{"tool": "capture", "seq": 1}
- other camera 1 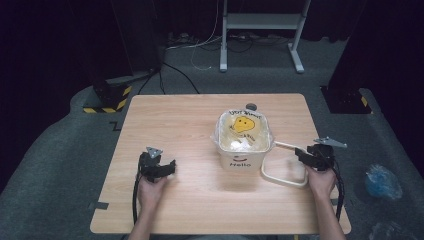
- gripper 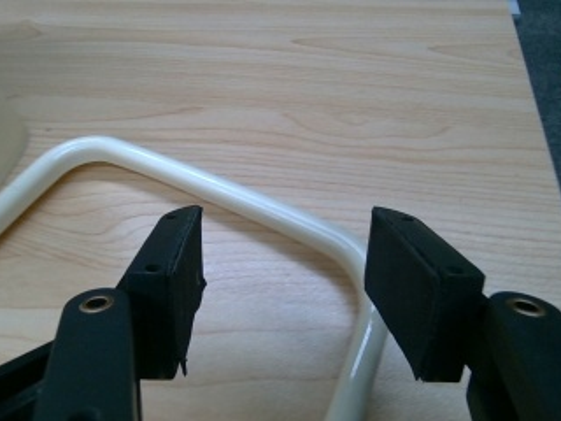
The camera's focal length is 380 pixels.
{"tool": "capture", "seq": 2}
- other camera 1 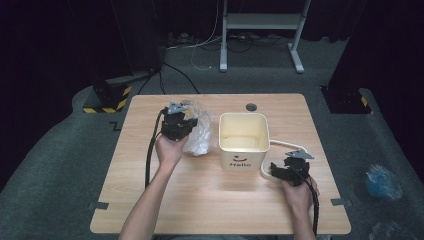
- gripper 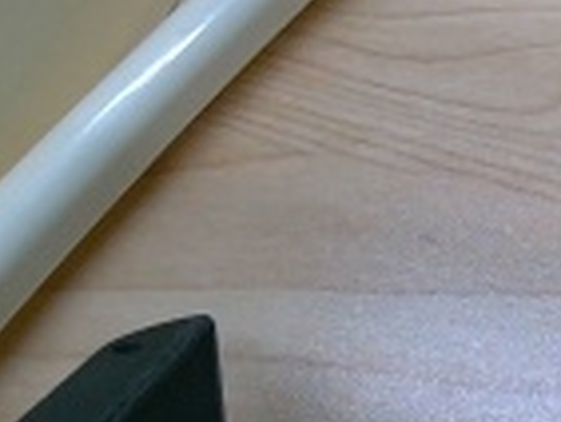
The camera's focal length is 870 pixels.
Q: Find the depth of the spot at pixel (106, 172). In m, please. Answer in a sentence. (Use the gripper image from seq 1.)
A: That's 0.175 m.
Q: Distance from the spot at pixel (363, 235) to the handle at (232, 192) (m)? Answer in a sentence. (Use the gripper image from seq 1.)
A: I'd say 0.055 m.
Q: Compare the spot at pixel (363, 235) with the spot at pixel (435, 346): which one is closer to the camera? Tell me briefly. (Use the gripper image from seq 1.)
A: Looks like the spot at pixel (435, 346).
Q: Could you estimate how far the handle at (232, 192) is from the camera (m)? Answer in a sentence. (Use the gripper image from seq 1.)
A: I'd estimate 0.154 m.
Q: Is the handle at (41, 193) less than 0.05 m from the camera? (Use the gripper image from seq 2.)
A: No
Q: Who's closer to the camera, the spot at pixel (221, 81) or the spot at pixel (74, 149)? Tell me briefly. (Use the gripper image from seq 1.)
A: The spot at pixel (74, 149).
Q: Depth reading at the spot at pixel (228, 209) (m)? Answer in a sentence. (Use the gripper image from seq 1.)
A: The spot at pixel (228, 209) sits about 0.159 m away.
